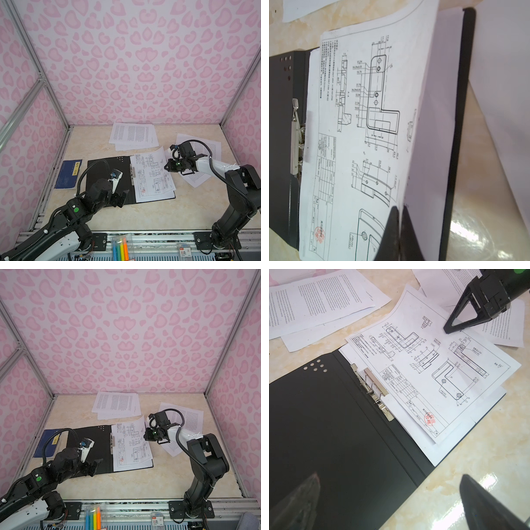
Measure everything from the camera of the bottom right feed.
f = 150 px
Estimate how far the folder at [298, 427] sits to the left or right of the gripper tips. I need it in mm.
left 155 mm

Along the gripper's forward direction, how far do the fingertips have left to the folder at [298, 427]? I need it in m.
~0.150 m

